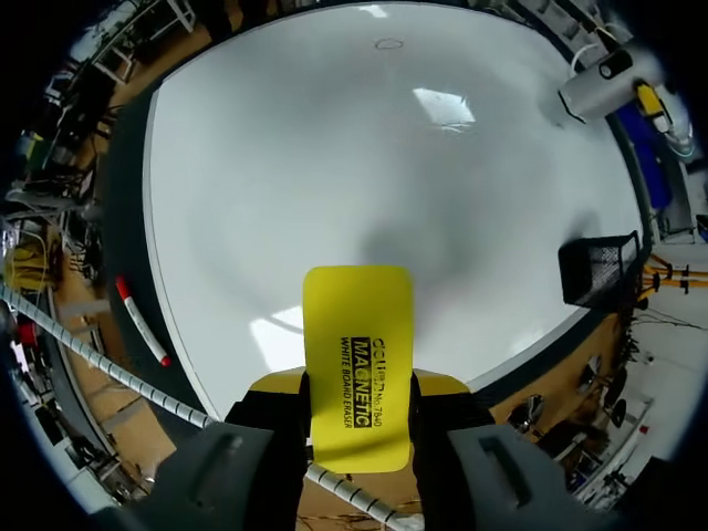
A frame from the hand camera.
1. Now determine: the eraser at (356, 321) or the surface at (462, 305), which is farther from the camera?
the surface at (462, 305)
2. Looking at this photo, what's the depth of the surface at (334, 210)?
19.9 cm
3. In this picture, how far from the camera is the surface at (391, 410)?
8.5 cm
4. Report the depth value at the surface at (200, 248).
19.6 cm
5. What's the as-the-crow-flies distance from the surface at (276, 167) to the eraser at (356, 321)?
17.6 cm
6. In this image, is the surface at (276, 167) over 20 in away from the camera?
no
